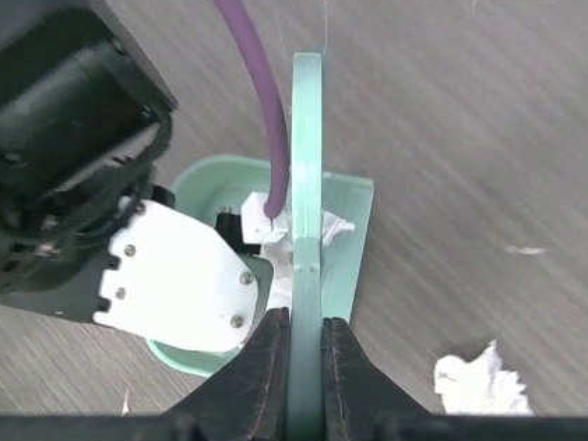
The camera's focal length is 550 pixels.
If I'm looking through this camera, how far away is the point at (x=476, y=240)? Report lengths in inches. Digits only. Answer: 13.8
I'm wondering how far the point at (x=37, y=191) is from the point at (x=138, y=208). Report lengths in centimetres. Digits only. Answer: 7.8
